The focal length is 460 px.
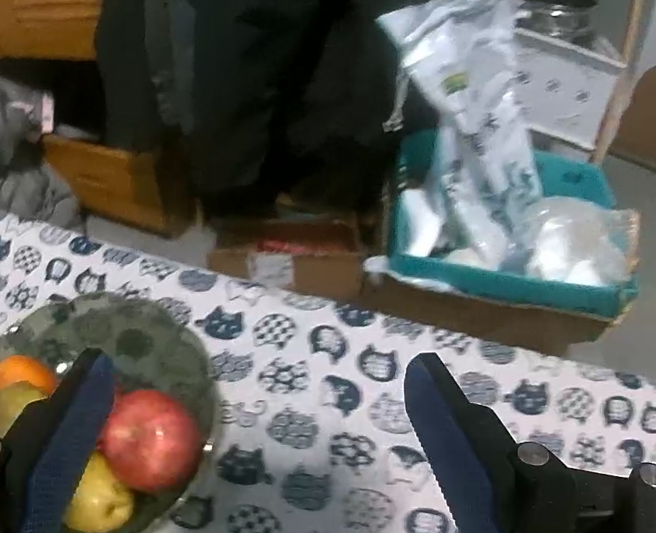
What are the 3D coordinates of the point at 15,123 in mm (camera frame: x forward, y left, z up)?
(734, 614, 282)

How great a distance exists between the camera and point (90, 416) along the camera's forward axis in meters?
0.09

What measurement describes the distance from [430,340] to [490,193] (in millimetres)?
249

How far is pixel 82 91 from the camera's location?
940mm

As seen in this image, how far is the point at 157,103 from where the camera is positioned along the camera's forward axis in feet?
2.06

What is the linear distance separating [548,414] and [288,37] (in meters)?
0.51

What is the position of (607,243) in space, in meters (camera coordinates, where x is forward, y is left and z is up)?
(0.531, -0.372, 0.024)

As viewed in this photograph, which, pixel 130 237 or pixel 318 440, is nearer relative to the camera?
pixel 318 440

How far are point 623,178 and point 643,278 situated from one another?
0.48m

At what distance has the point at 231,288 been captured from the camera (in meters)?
0.45

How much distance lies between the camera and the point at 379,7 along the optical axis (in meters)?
0.51

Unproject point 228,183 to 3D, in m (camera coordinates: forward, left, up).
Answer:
(0.643, 0.142, 0.118)

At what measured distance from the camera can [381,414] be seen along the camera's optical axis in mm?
385

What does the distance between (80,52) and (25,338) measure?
56.9 centimetres

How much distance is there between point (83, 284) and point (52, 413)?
0.41 m

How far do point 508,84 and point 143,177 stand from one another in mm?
692

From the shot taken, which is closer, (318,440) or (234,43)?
(318,440)

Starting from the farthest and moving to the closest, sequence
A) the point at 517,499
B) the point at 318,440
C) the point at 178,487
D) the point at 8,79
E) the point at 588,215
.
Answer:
the point at 8,79 → the point at 588,215 → the point at 318,440 → the point at 178,487 → the point at 517,499

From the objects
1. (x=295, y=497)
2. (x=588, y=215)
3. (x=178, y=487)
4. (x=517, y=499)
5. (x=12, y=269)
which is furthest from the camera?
(x=588, y=215)

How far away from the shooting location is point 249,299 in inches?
17.43

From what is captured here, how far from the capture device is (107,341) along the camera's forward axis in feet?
1.36

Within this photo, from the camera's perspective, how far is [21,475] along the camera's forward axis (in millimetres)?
62
